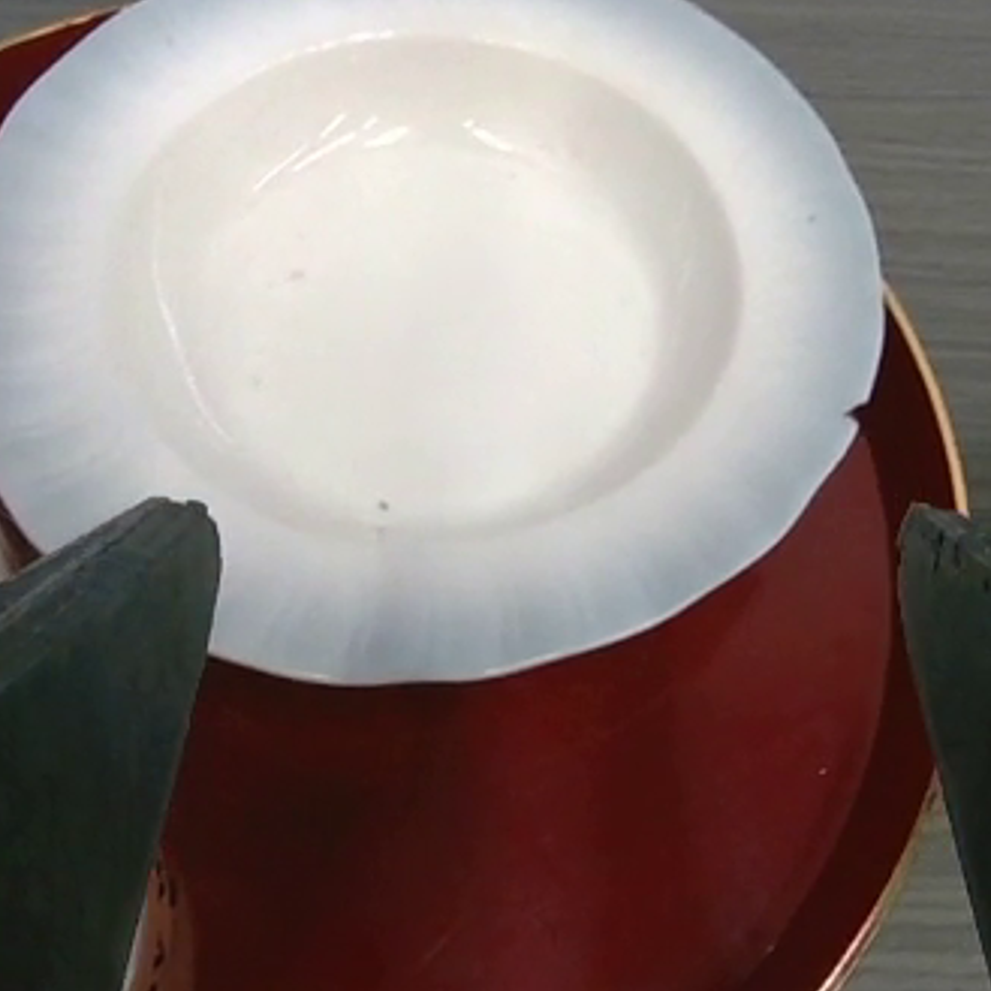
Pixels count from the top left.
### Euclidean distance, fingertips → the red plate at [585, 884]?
roughly 4.6 in

